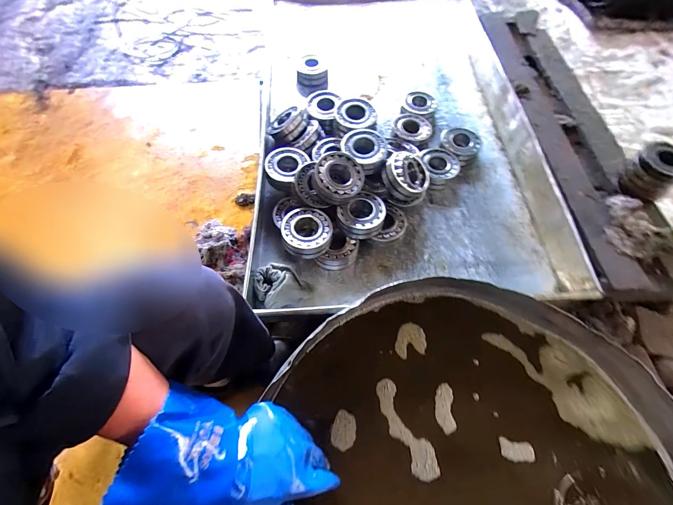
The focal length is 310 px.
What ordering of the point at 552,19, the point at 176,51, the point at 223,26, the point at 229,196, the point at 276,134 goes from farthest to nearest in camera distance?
1. the point at 223,26
2. the point at 176,51
3. the point at 552,19
4. the point at 229,196
5. the point at 276,134

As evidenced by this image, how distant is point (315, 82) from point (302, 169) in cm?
50.2

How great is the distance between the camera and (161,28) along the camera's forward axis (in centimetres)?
158.7

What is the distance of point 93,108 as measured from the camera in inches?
47.03

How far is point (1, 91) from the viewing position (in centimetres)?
119.7

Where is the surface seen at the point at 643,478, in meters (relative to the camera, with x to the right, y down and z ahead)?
(0.402, 0.296, 0.404)

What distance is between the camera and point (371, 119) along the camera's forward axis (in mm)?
759

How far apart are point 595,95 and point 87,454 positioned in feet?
5.91

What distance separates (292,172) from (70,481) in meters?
0.80

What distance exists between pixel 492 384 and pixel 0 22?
240.0 centimetres

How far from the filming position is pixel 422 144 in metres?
0.85

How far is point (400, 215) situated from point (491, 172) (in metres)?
0.30

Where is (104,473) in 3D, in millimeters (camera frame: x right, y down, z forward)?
(-486, 461, 642)

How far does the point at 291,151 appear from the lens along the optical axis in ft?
2.56

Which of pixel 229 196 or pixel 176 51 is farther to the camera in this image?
pixel 176 51

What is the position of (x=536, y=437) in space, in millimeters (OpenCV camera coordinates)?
(279, 257, 428)

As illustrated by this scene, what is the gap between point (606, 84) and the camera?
1.10 meters

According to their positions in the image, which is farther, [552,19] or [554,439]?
[552,19]

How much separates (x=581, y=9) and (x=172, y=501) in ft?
6.26

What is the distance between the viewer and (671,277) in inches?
28.18

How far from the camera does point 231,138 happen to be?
60.00 inches

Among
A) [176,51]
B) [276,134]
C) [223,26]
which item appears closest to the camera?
[276,134]

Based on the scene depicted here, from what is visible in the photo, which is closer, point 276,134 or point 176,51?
point 276,134
